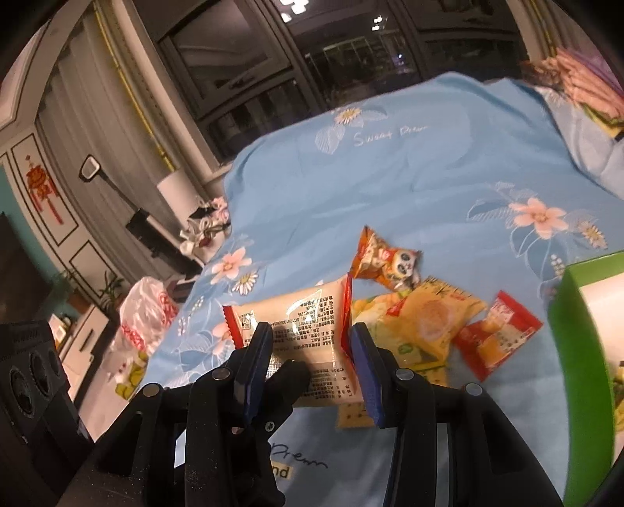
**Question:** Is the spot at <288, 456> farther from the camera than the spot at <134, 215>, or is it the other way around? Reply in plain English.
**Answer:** The spot at <134, 215>, I'd say.

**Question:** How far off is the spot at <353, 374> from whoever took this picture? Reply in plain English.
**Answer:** Around 108 mm.

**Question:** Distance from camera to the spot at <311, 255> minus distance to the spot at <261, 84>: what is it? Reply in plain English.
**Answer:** Approximately -510 mm.

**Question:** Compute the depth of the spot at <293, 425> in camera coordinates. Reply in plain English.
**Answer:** About 205 mm from the camera.

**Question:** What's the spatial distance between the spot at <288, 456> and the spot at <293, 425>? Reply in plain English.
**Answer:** Roughly 35 mm in a straight line.

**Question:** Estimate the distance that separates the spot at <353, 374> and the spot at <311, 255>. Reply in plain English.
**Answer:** It comes to 307 mm.

